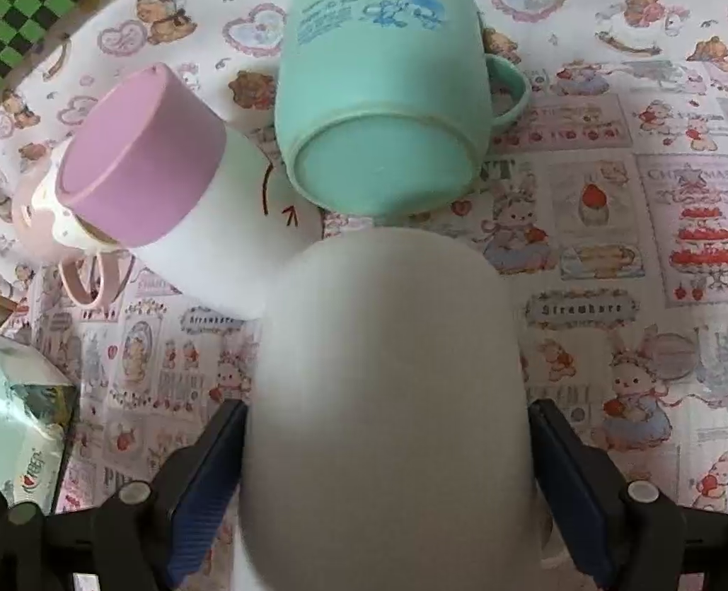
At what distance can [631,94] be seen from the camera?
16.9 centimetres

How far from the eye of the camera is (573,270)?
155 millimetres

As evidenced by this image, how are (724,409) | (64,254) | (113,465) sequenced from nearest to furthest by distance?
(724,409)
(113,465)
(64,254)

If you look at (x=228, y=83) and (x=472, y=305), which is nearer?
(x=472, y=305)

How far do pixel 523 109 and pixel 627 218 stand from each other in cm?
7.5

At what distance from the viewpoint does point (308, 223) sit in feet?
0.632

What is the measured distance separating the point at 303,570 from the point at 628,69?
25.0 centimetres

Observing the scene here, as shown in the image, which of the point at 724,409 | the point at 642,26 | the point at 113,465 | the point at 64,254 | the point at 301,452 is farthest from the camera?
the point at 64,254

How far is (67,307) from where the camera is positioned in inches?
11.01

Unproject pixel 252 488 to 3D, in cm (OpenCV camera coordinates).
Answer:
(-2.6, 4.5, 9.2)

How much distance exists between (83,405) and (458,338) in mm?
258

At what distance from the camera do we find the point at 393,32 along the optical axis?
122 mm

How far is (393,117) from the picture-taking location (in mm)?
125

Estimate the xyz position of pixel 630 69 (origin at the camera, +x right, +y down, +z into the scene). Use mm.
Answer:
(138, -119, 173)

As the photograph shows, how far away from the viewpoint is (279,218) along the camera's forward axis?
175 mm

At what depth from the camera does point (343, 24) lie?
126 mm

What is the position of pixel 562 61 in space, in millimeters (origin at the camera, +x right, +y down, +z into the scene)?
(102, -123, 186)

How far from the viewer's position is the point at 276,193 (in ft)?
0.564

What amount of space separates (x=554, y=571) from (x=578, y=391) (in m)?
0.068

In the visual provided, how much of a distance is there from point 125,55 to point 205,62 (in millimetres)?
46

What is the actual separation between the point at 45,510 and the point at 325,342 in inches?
10.86

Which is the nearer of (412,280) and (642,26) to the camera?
(412,280)

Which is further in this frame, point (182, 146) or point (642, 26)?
point (642, 26)
